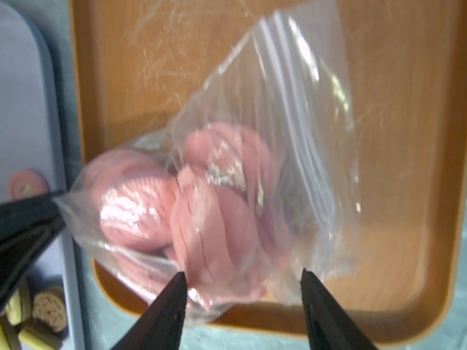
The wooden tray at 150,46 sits 0.14 meters from the gripper's fingertips.
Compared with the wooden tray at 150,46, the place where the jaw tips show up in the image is lower.
